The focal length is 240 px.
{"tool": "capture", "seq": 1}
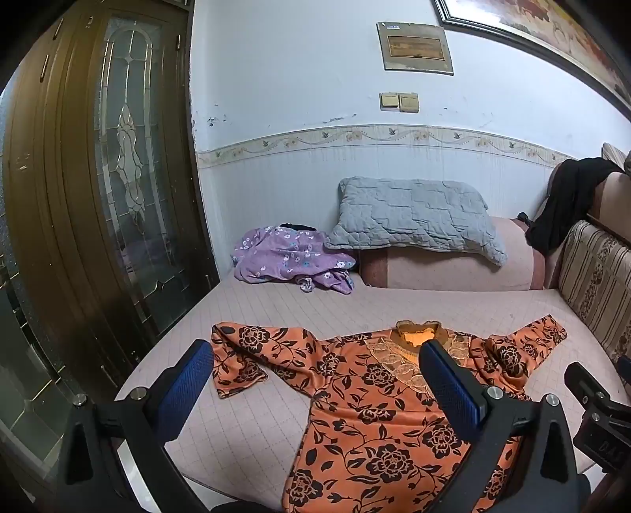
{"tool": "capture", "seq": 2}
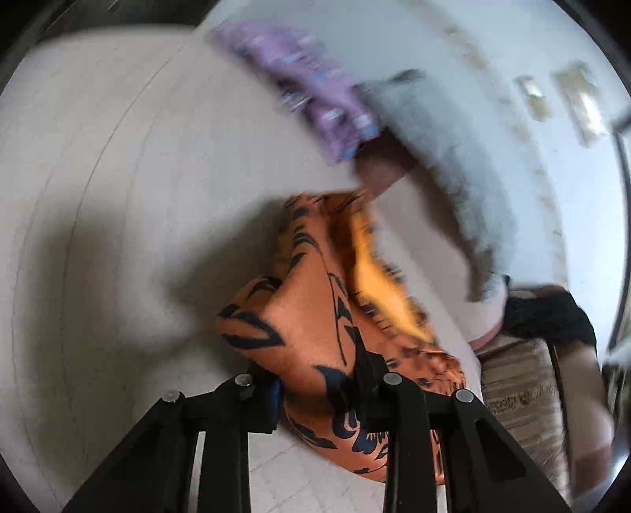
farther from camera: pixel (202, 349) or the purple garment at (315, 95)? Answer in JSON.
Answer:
{"result": "purple garment at (315, 95)"}
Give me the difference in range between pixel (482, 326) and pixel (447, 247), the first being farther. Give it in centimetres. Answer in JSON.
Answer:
{"result_cm": 11.5}
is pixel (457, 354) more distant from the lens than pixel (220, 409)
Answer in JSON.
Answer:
{"result": true}
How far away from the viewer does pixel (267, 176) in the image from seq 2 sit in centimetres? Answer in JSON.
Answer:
{"result_cm": 24.7}
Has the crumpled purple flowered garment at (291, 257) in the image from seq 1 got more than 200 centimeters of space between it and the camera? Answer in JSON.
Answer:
{"result": false}
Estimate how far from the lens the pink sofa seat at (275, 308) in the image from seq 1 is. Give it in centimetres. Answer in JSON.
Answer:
{"result_cm": 70.5}
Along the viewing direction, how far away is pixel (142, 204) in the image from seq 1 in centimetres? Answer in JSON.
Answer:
{"result_cm": 78.3}
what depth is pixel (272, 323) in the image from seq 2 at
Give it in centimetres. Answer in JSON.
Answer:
{"result_cm": 7.4}
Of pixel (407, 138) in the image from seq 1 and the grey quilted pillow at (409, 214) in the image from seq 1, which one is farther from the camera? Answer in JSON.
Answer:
{"result": "pixel (407, 138) in the image from seq 1"}
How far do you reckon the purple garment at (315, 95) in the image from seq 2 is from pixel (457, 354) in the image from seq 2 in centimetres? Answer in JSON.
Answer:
{"result_cm": 68.4}
